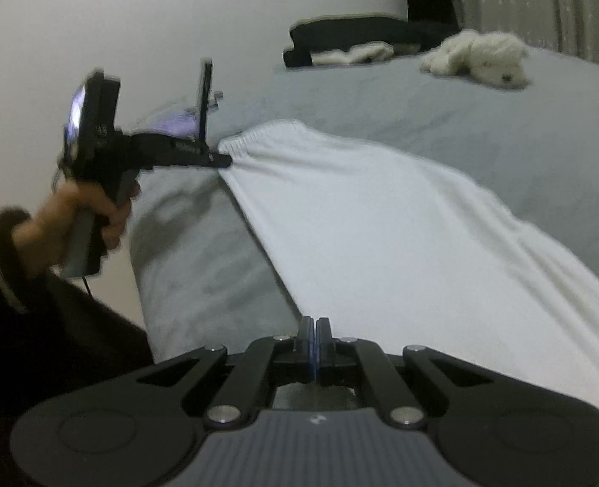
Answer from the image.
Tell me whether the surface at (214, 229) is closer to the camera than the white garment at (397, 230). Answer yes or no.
no
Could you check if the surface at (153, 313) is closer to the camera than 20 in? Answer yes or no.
yes
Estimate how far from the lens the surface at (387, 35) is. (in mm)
around 808 mm
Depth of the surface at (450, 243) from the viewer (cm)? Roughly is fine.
around 20 cm
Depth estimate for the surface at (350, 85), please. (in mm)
around 597 mm
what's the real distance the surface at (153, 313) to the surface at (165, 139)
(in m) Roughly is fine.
around 0.15 m
